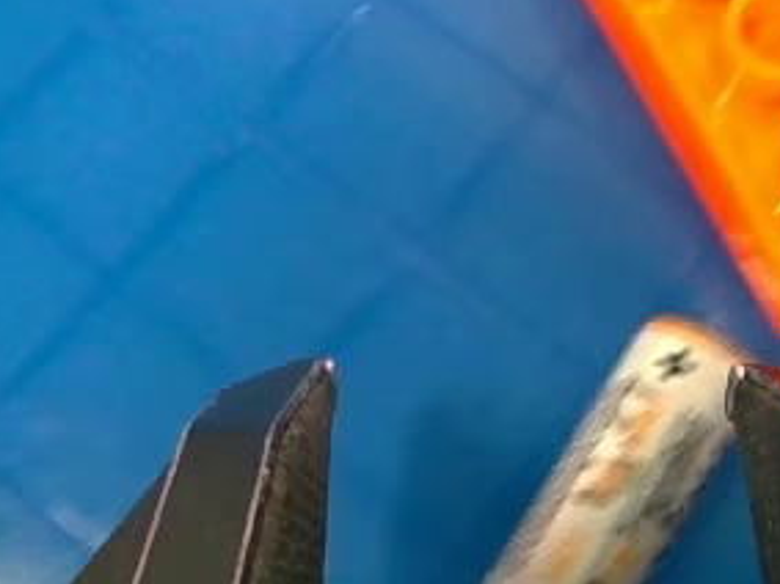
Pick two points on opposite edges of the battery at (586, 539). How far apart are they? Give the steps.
Physical size ~ 1.3 cm
Opposite edges: (531, 507), (645, 575)
Size in the image = sqrt((645 - 531)**2 + (575 - 507)**2) = 133 px
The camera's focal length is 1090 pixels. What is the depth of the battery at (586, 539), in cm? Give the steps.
Depth = focal length * physical size / size in the image = 1090 * 1.3 / 133 = 10.7 cm
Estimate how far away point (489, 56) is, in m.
0.14
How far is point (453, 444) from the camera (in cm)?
12.2
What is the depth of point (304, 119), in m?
0.14
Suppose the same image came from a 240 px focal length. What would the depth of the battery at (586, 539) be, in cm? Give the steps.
Depth = focal length * physical size / size in the image = 240 * 1.3 / 133 = 2.3 cm
